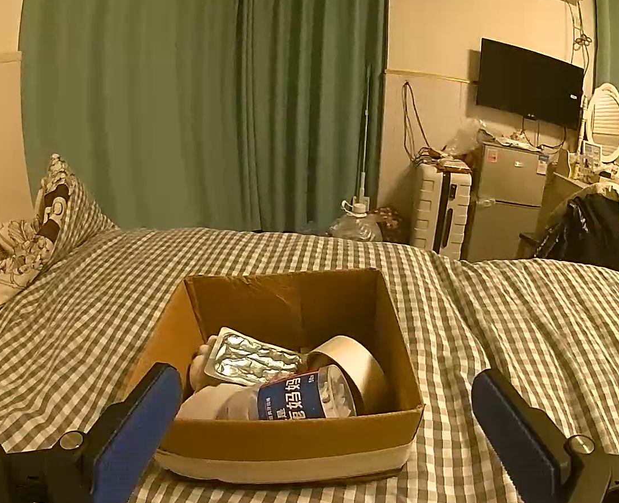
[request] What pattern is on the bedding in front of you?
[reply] A checked gingham pattern
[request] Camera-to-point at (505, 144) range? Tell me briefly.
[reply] It's 1.5 m away.
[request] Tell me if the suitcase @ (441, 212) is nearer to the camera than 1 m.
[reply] no
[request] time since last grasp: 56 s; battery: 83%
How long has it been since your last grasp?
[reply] 56 seconds
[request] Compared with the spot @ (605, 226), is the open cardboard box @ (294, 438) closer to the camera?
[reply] yes
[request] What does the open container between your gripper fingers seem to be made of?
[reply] It seems to be made of cardboard.
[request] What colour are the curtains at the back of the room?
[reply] Green
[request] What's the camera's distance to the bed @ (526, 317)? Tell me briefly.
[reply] The bed @ (526, 317) sits about 0.4 m away.
